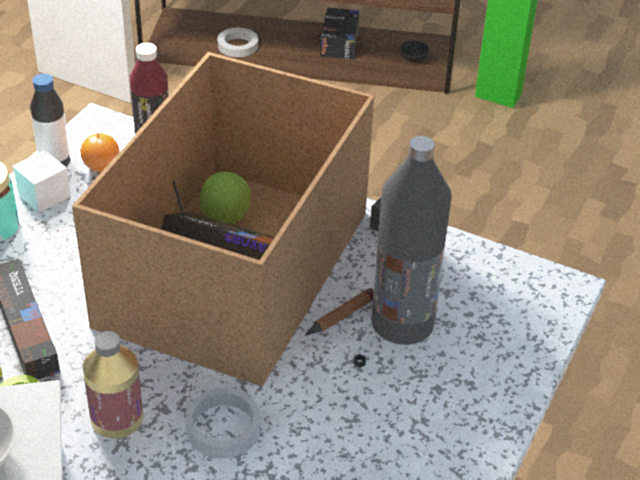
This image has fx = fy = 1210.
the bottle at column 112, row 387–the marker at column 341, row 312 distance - 0.36 m.
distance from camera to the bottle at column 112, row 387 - 1.45 m.
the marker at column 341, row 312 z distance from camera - 1.66 m.
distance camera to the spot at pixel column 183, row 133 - 1.75 m.
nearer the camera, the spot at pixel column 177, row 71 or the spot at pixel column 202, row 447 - The spot at pixel column 202, row 447.
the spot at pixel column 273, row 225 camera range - 1.81 m.
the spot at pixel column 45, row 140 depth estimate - 1.86 m.
